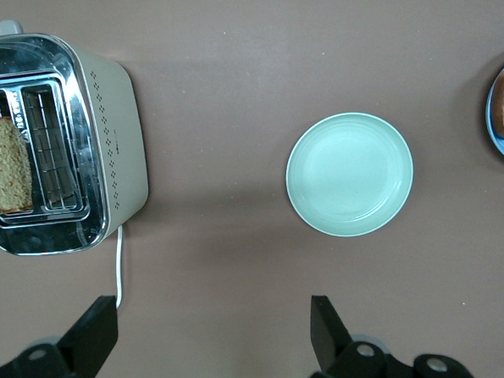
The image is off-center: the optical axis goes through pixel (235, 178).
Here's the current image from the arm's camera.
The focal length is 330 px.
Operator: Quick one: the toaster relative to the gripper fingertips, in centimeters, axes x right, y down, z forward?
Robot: (-17.1, -14.9, 18.8)
